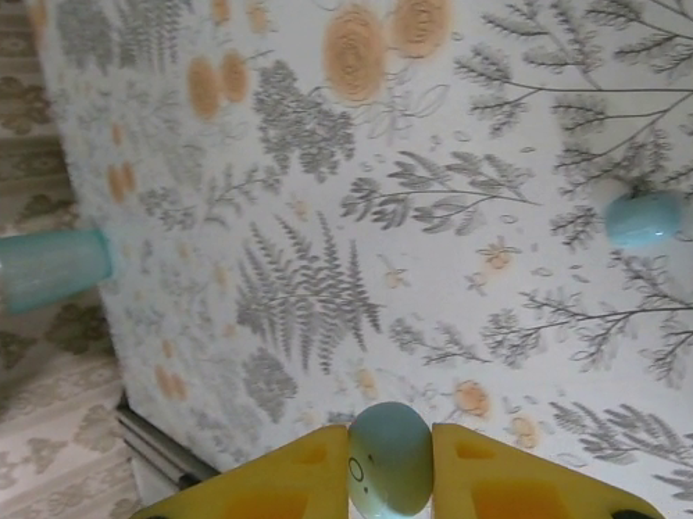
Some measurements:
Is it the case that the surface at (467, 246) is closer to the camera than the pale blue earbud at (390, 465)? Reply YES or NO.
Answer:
NO
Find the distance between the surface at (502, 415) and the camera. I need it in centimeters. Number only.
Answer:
22.9
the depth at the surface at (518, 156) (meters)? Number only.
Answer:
0.191
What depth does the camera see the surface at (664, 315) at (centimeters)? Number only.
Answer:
16.6
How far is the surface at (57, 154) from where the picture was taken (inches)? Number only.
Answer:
27.5
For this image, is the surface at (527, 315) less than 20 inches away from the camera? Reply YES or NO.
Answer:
YES
